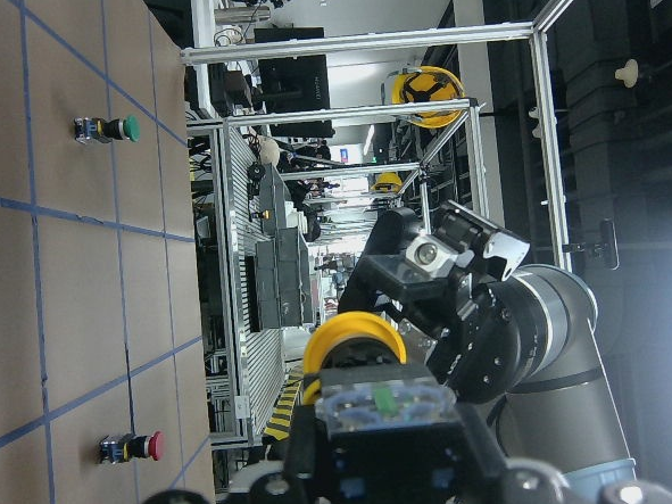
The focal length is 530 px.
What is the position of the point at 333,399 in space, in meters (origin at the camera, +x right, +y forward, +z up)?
(-0.001, 0.139, -0.039)

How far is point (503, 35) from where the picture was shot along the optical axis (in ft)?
4.394

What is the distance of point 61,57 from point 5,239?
293 millimetres

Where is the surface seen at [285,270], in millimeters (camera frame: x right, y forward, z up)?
(-209, 2214, -76)

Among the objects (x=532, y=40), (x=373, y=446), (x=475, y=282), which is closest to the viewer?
(x=373, y=446)

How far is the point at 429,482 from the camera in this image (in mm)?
125

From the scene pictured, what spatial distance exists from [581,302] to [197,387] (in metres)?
1.034

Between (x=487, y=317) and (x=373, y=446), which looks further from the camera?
(x=487, y=317)

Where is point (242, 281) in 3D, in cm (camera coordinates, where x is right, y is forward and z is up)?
(-35.1, 199.1, -11.1)

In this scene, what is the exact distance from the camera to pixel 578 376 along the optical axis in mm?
371

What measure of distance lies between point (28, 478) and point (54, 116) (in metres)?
0.429

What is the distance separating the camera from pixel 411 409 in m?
0.132

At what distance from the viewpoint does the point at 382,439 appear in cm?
12.3

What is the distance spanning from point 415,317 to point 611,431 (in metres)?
0.220

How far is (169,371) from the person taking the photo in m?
1.059

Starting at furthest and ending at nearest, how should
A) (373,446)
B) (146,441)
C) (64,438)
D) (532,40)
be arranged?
(532,40) → (146,441) → (64,438) → (373,446)

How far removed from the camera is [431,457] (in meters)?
0.125

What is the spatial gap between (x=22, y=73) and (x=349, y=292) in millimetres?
554

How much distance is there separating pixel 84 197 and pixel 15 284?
0.696 feet

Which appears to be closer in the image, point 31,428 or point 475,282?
point 475,282

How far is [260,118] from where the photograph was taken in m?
1.983

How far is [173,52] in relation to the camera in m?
1.262

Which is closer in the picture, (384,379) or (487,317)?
(384,379)
